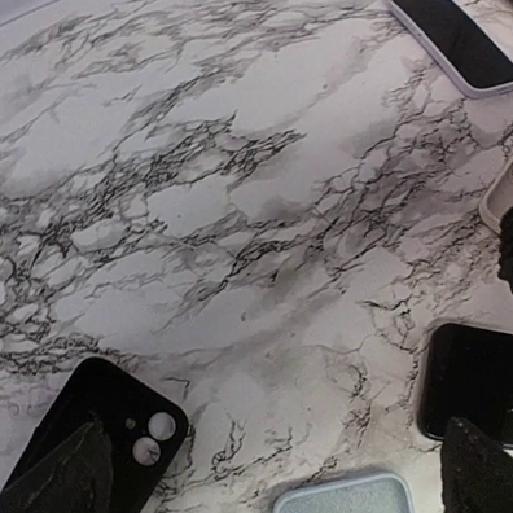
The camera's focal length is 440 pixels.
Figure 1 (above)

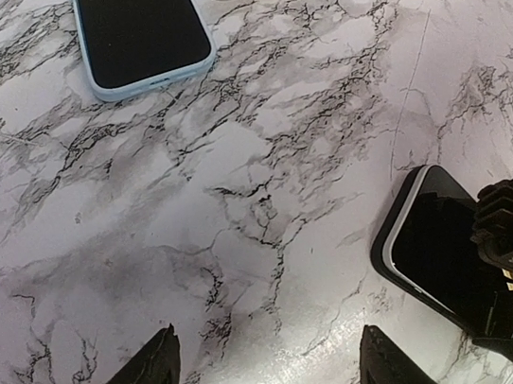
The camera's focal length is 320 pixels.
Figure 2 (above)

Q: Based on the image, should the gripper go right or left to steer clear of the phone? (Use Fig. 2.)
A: right
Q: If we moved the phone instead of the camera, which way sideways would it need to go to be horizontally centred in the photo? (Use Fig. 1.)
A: left
